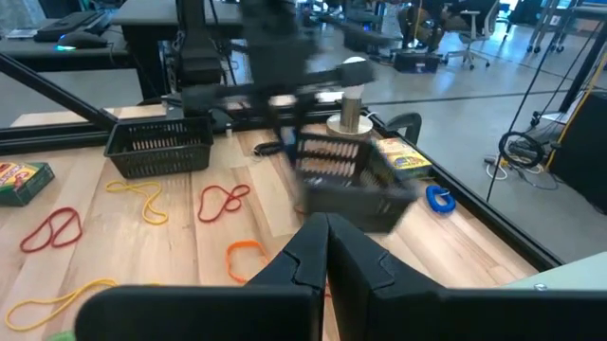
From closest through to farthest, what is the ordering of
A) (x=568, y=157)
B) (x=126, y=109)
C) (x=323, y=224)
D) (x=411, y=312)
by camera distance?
1. (x=411, y=312)
2. (x=323, y=224)
3. (x=126, y=109)
4. (x=568, y=157)

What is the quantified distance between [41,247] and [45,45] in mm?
826

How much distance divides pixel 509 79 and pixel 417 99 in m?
1.798

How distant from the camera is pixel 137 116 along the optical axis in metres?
0.665

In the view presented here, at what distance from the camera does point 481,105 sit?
3.243 m

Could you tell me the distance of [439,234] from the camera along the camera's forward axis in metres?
0.413

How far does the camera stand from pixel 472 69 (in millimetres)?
4390

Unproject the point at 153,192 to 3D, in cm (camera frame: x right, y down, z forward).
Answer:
(-22.1, 3.1, 45.8)

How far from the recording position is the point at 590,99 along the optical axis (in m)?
1.861

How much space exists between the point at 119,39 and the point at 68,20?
27.5 centimetres

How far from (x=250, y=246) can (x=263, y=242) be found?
0.017m

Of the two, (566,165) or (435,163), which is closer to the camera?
(435,163)

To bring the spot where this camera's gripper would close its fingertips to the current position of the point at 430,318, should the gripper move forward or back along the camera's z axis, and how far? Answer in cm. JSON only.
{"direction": "back", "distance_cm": 7.1}

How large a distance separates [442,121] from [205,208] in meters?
2.870

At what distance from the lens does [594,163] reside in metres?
1.845

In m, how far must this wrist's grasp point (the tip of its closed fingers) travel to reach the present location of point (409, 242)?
0.326

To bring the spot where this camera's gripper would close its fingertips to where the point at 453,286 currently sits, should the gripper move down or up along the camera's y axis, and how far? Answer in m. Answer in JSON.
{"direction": "down", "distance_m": 0.111}

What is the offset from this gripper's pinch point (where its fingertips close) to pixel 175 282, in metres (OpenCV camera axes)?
(-0.146, 0.101, 0.222)

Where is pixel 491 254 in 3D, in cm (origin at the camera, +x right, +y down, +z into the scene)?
(24.3, 10.5, 38.8)

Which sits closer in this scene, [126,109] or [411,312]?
[411,312]

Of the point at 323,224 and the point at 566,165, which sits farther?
the point at 566,165

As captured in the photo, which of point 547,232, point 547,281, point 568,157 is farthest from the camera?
point 568,157

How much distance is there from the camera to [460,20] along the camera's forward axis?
13.886ft

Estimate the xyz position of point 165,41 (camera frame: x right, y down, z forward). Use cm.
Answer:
(-41.1, -39.8, 92.5)

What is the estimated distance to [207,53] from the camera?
53.1 centimetres

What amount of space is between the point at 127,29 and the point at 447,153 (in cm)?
219.2

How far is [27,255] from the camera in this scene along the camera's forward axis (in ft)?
1.151
